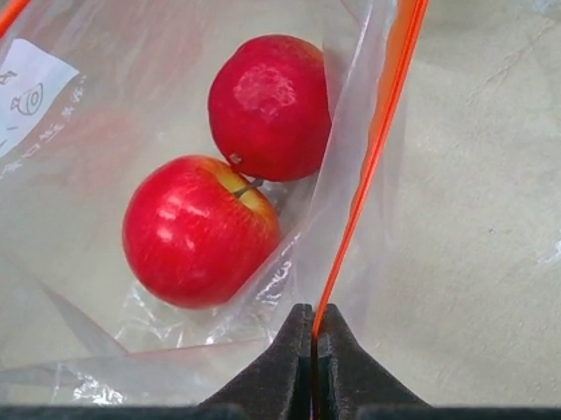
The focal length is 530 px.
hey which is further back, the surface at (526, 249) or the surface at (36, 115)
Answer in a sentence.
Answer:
Checking the surface at (526, 249) against the surface at (36, 115), the farther from the camera turns out to be the surface at (36, 115).
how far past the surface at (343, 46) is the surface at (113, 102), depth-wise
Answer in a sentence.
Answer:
Relative to the surface at (343, 46), the surface at (113, 102) is further back by 72 millimetres.
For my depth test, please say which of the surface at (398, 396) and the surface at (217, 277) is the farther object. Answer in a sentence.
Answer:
Depth comparison of the surface at (398, 396) and the surface at (217, 277): the farther is the surface at (217, 277).
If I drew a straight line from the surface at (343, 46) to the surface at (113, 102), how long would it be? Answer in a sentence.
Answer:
The surface at (113, 102) lies at a distance from the surface at (343, 46) of about 174 millimetres.
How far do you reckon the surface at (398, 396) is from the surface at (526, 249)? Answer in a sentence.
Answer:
The segment joining the surface at (398, 396) and the surface at (526, 249) has a length of 205 millimetres.
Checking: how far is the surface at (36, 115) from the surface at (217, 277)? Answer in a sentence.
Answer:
Going straight from the surface at (36, 115) to the surface at (217, 277) covers 245 millimetres.
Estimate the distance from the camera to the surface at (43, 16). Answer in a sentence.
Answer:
Measured from the camera, the surface at (43, 16) is 447 millimetres away.
